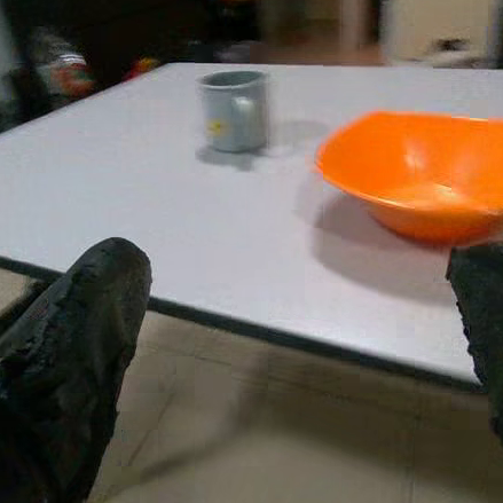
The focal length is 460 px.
Q: How wide must the gripper open to fit around the mug at pixel (235, 111)? Roughly is fine.
A: 8 centimeters
Q: depth from camera for the mug at pixel (235, 111)
Roughly is fine.
A: 55 centimeters
